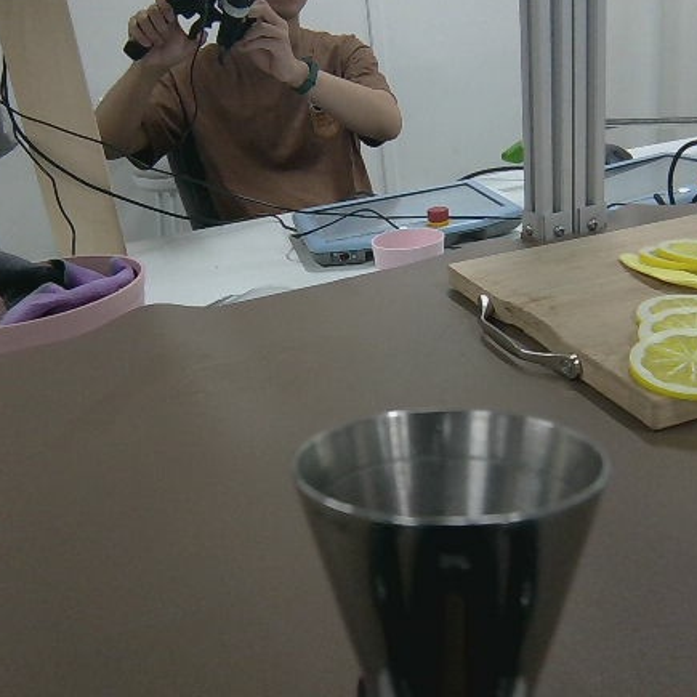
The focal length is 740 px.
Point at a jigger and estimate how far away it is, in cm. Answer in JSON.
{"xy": [443, 532], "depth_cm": 13.7}
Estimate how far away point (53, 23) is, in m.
0.990
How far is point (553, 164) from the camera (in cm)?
60.7
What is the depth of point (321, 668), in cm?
24.2
